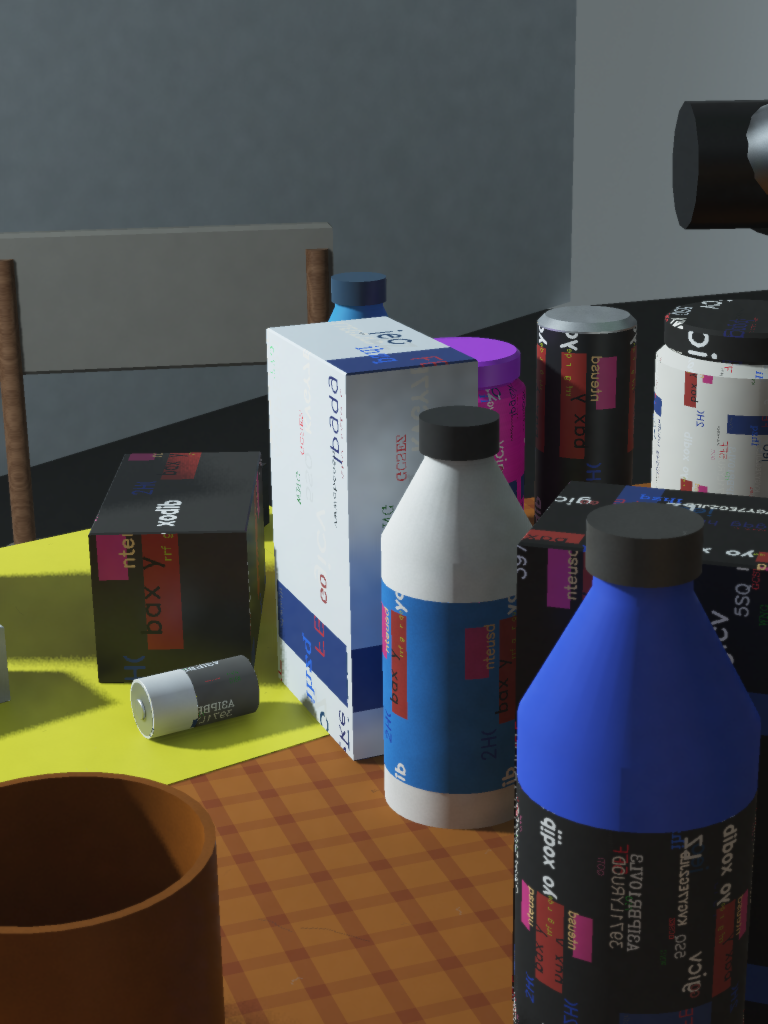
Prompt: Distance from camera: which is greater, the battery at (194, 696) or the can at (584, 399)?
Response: Of the two, the battery at (194, 696) and the can at (584, 399), the farther is the can.

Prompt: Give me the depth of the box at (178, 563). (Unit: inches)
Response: Looking through the camera, the box at (178, 563) is about 30.5 in away.

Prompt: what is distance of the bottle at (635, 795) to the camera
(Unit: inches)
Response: The camera depth at the bottle at (635, 795) is 17.0 in.

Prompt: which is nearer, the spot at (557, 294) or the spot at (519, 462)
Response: Depth-wise, of the spot at (557, 294) and the spot at (519, 462), the nearer is the spot at (519, 462).

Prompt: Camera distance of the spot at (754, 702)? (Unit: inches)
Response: The estimated depth of the spot at (754, 702) from the camera is 19.4 in.

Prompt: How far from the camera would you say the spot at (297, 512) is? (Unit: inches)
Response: The camera's distance to the spot at (297, 512) comes out to 29.1 in.

